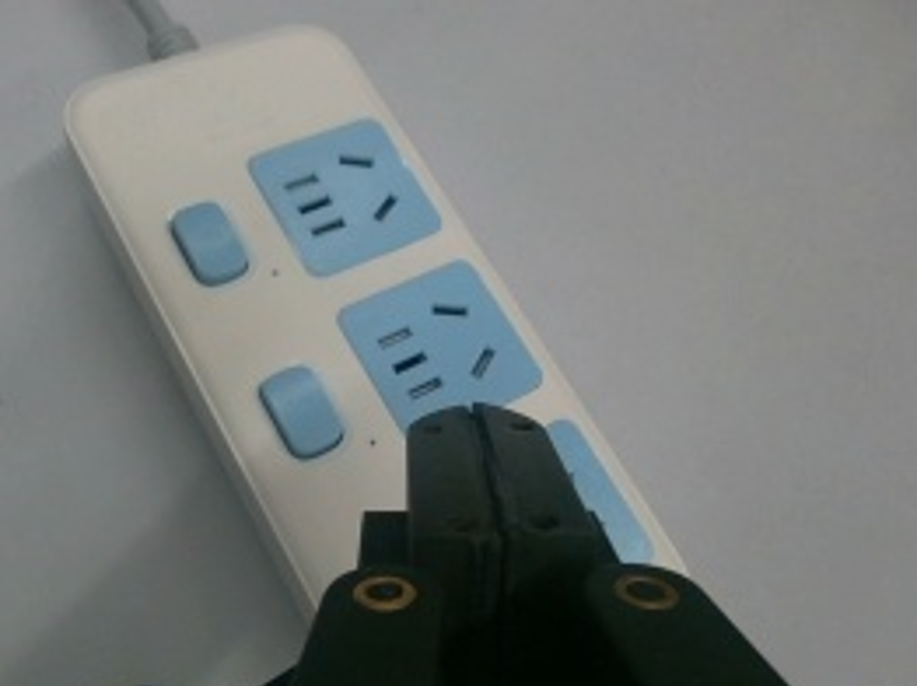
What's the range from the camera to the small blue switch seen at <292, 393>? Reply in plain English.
It's 154 mm away.
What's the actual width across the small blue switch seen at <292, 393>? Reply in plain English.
That'd be about 11 mm.
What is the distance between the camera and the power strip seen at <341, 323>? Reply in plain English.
The camera is 161 mm from the power strip seen at <341, 323>.
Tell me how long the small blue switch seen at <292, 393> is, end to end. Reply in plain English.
About 19 mm, I think.
